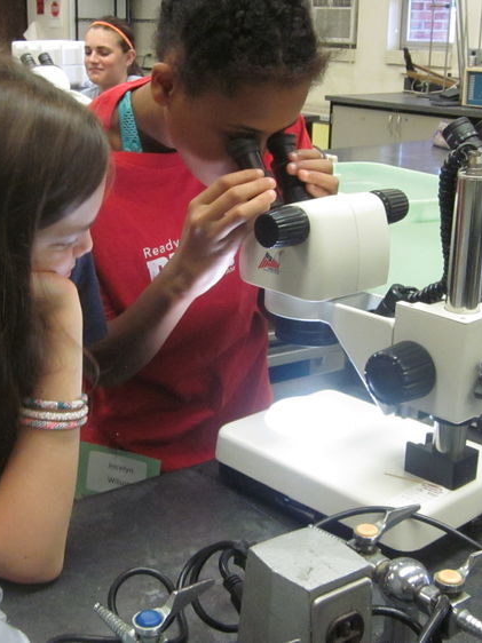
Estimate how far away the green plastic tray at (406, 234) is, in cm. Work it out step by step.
Endpoints: (381, 163), (381, 294)
Physical size: about 20.5 cm
Size in pixels = 294 - 163 = 131 px
Focal length: about 850 px
Distance from the camera = focal length * physical size / size in pixels = 850 * 20.5 / 131 = 133.0 cm
